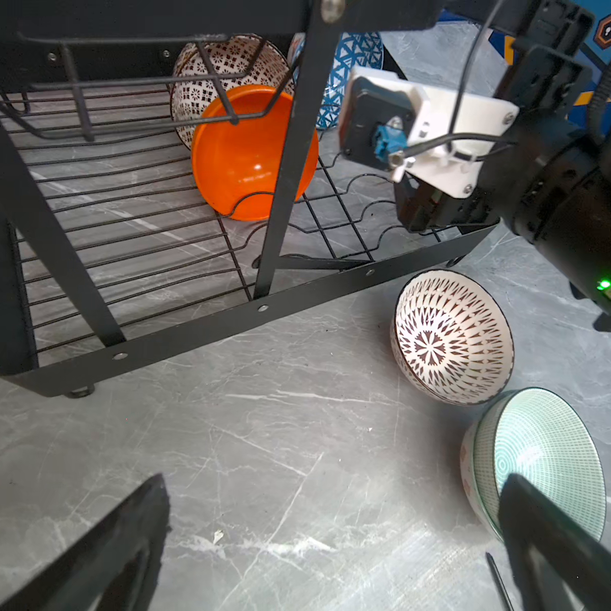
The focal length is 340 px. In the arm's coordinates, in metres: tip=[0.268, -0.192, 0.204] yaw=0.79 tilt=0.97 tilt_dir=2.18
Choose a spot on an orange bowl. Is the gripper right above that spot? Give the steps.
Orange bowl: pixel (234, 151)
Where the gripper would land: (265, 493)
Error right in the image ≈ -0.057 m
Error up in the image ≈ 0.255 m
Image right, in the arm's axes = (cos(yaw), sin(yaw)) = (cos(0.79), sin(0.79)) = (0.704, 0.710)
Image up, in the arm's axes = (-sin(yaw), cos(yaw)) = (-0.710, 0.704)
Move = error right × image right + error up × image up = -0.057 × (0.704, 0.710) + 0.255 × (-0.710, 0.704) = (-0.221, 0.139) m
Goal = tip + move = (0.268, -0.192) + (-0.221, 0.139) = (0.047, -0.053) m
Length of the move = √((-0.221)² + 0.139²) = 0.261 m
Lined up (within 0.02 m)? 0.261 ≥ 0.02, so no
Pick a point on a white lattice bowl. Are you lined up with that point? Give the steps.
White lattice bowl: pixel (448, 329)
Where the gripper would land: (265, 493)
Error right in the image ≈ 0.167 m
Error up in the image ≈ 0.134 m
Image right, in the arm's axes = (cos(yaw), sin(yaw)) = (cos(0.79), sin(0.79)) = (0.704, 0.710)
Image up, in the arm's axes = (-sin(yaw), cos(yaw)) = (-0.710, 0.704)
Move = error right × image right + error up × image up = 0.167 × (0.704, 0.710) + 0.134 × (-0.710, 0.704) = (0.022, 0.213) m
Goal = tip + move = (0.268, -0.192) + (0.022, 0.213) = (0.290, 0.021) m
Length of the move = √(0.022² + 0.213²) = 0.214 m
Lined up (within 0.02 m)? 0.214 ≥ 0.02, so no
